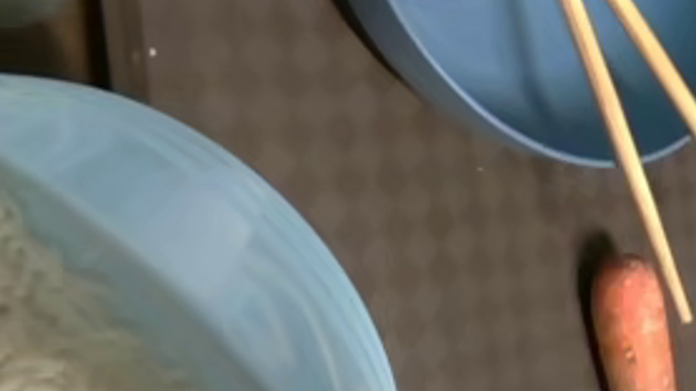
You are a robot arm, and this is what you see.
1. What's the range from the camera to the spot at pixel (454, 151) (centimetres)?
It's roughly 30.3 centimetres from the lens.
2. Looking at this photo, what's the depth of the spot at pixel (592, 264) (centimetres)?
I'd estimate 33.2 centimetres.
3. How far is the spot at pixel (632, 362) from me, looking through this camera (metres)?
The spot at pixel (632, 362) sits about 0.310 metres away.
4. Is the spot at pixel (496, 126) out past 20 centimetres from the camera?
yes
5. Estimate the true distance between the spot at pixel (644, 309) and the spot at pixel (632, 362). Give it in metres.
They're about 0.021 metres apart.
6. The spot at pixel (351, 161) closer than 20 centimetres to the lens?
no
